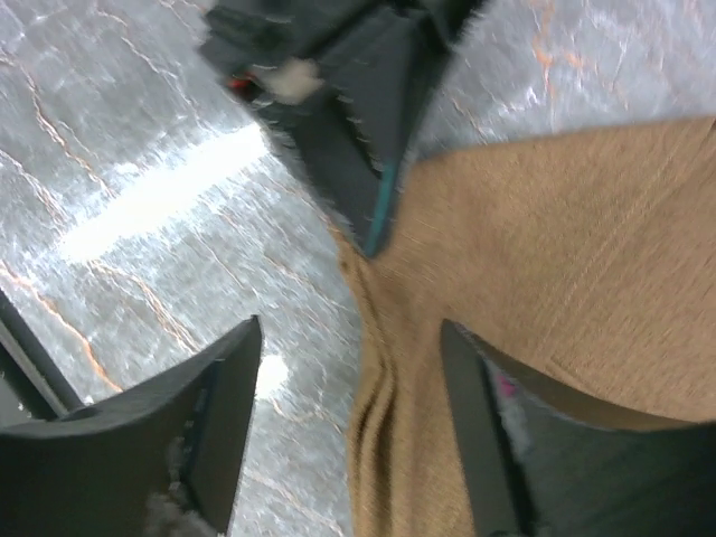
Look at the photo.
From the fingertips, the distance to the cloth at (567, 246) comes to 14.9 centimeters.
